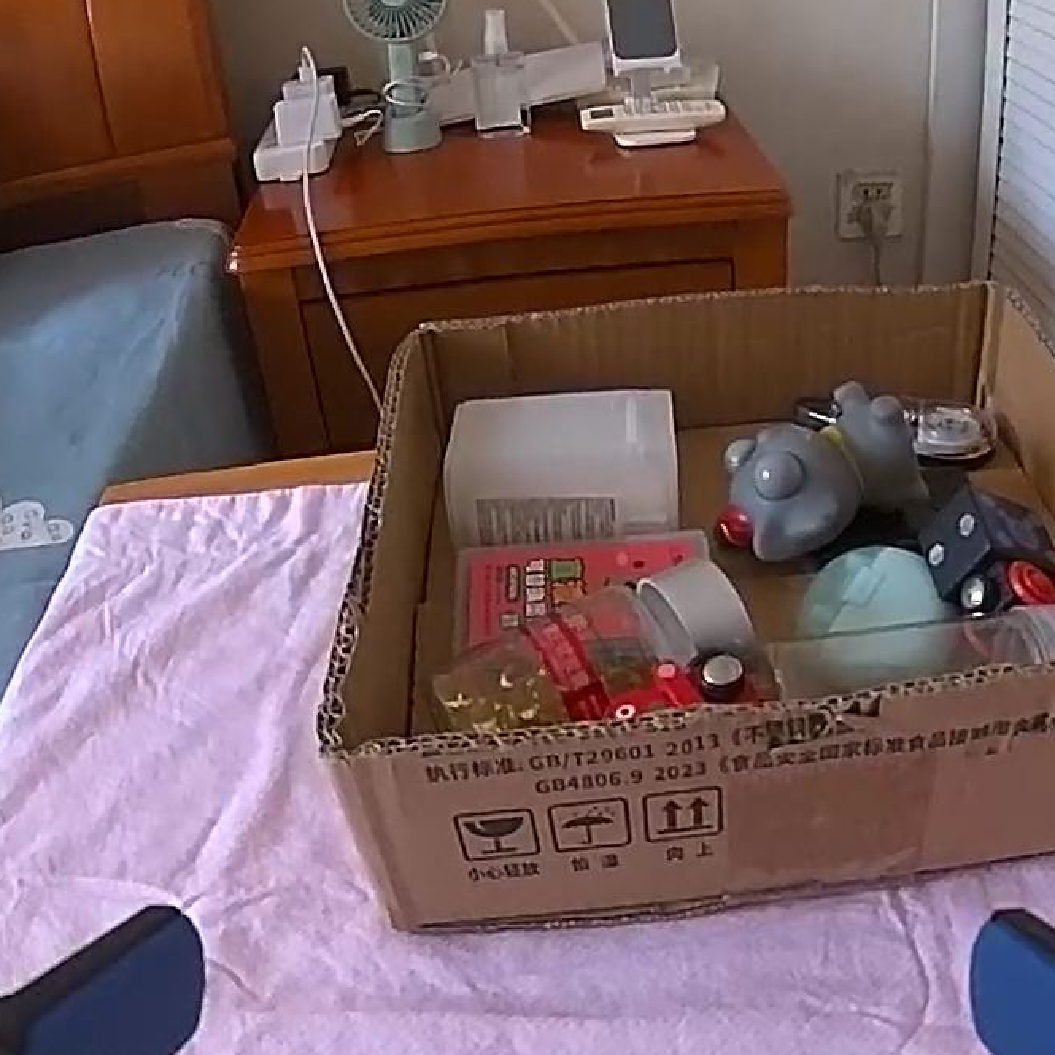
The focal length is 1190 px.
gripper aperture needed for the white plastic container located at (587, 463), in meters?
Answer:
0.081 m
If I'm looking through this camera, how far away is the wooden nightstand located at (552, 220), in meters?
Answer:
0.925 m
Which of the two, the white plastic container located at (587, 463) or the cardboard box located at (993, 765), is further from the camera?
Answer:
the white plastic container
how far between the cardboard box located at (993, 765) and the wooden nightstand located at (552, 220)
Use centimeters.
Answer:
74.6 cm
